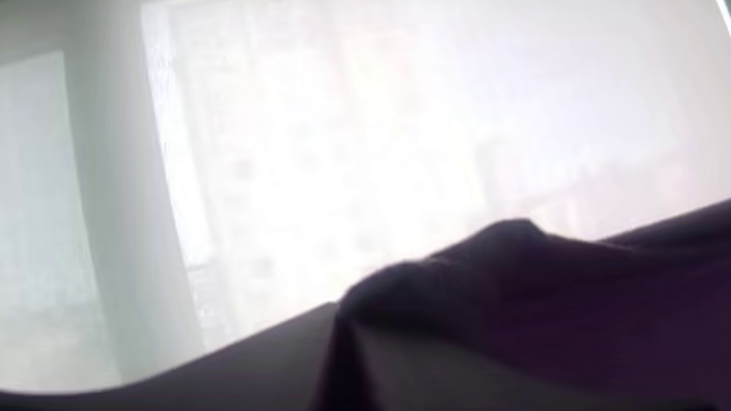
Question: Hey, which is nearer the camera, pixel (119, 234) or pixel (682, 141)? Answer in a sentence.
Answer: Pixel (119, 234) is closest.

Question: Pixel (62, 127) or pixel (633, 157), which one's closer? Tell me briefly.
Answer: Pixel (62, 127), I think.

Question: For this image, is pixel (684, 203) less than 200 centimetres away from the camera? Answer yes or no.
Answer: yes

